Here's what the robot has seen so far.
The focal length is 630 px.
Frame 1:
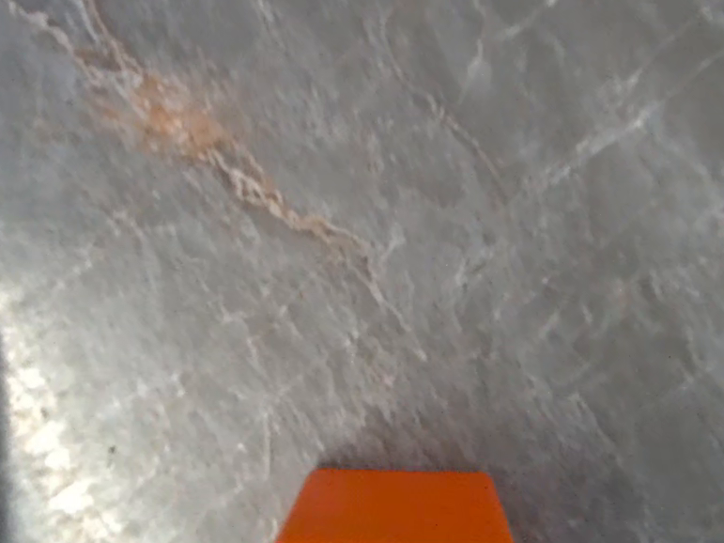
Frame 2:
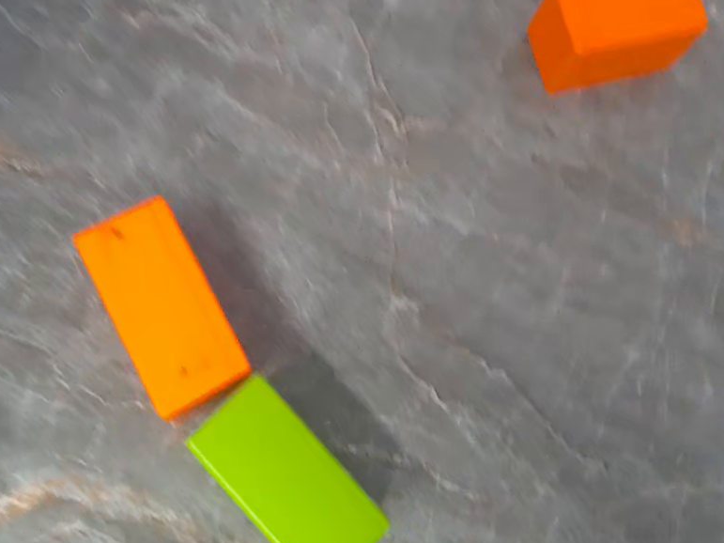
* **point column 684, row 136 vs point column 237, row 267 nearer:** point column 237, row 267
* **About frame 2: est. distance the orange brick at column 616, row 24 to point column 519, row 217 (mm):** 79
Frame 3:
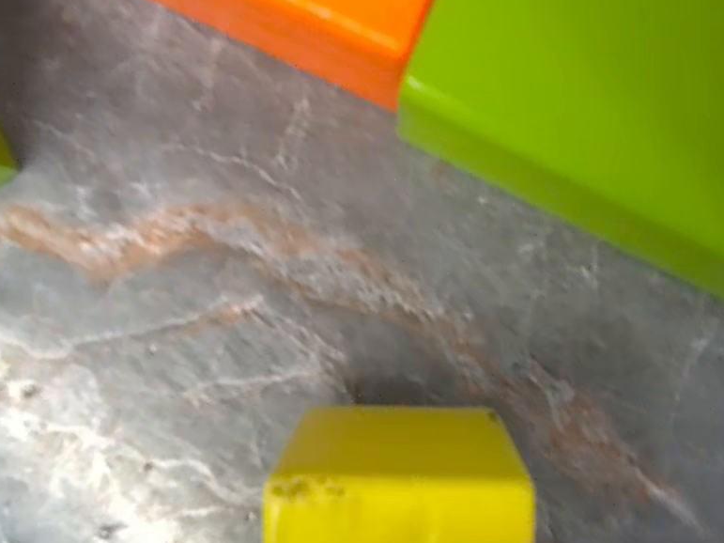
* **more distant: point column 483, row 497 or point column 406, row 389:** point column 406, row 389
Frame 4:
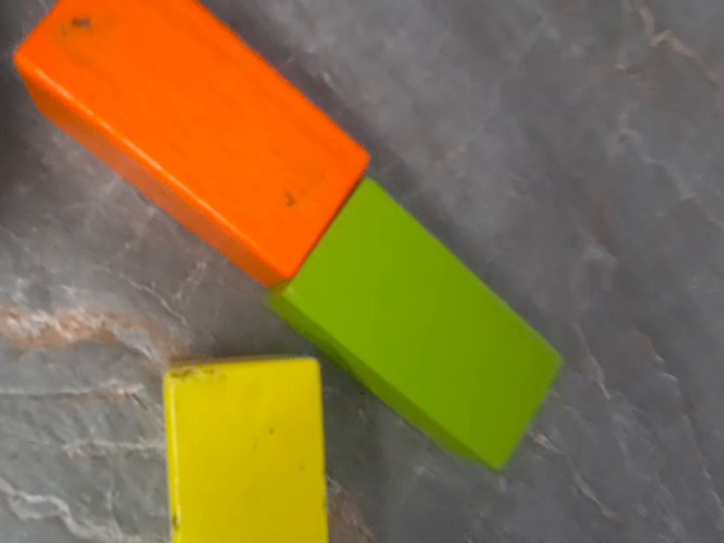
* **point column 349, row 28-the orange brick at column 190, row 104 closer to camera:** orange brick at column 190, row 104
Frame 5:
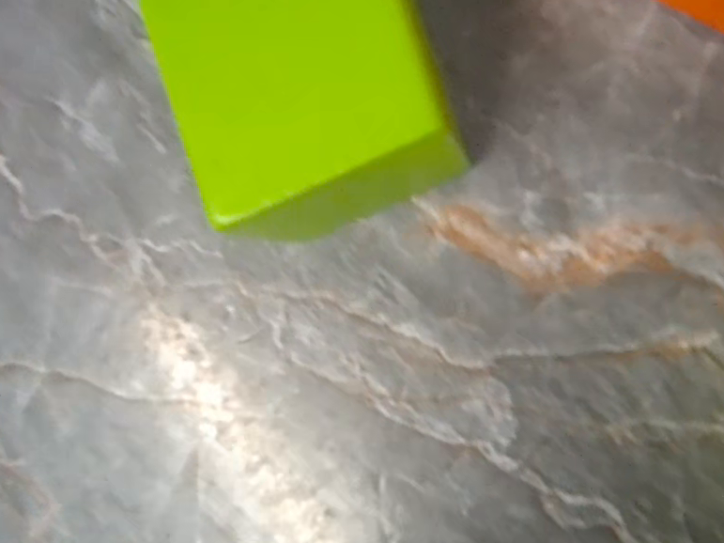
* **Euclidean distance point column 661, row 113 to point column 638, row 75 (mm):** 6
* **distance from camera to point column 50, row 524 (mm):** 115
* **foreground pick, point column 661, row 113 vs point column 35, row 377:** point column 661, row 113
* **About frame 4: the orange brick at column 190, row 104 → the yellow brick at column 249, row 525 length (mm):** 75
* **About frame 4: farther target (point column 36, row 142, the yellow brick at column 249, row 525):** point column 36, row 142
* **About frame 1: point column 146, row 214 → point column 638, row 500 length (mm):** 91
